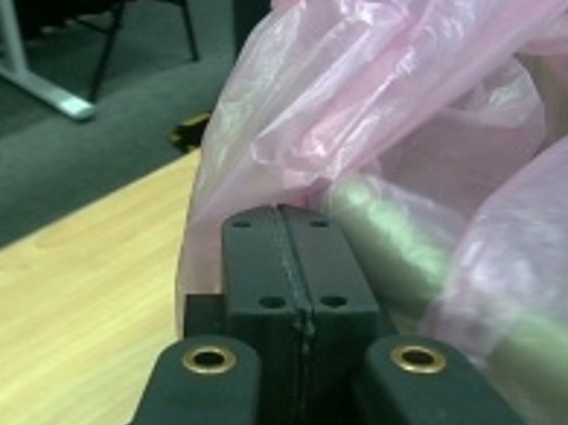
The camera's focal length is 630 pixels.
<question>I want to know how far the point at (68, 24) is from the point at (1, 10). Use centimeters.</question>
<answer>~40.4 cm</answer>
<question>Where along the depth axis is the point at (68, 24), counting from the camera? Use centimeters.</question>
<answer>~221.9 cm</answer>
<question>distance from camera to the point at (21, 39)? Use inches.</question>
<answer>~81.9 in</answer>
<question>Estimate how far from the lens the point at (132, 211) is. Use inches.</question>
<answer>~16.6 in</answer>
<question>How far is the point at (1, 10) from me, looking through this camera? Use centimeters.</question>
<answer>~182.6 cm</answer>
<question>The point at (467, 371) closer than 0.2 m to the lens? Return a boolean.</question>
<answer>true</answer>
